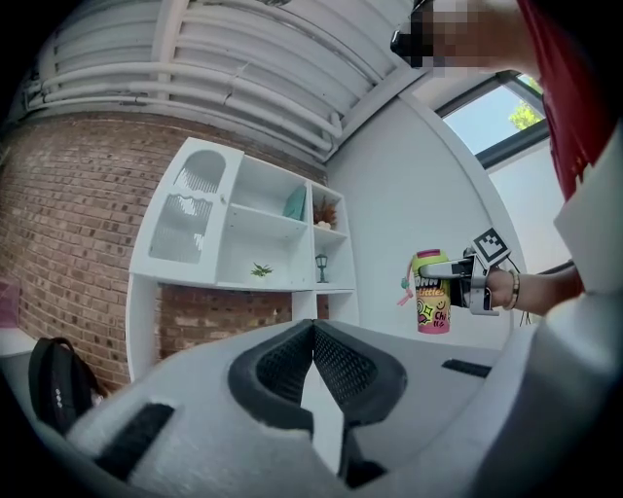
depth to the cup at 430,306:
232mm
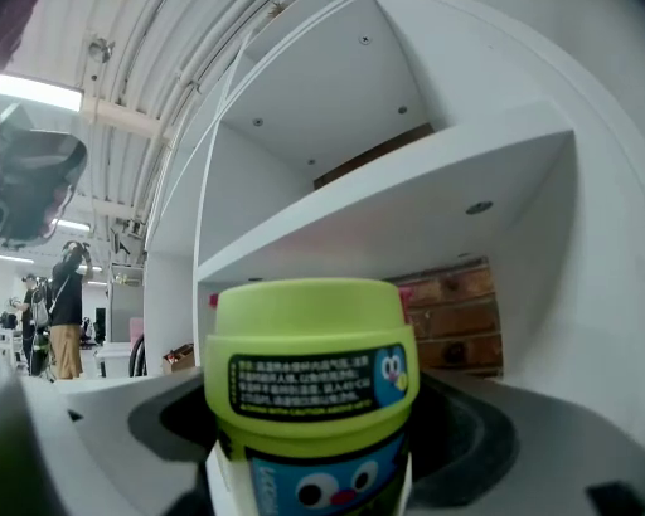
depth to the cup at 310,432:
56mm
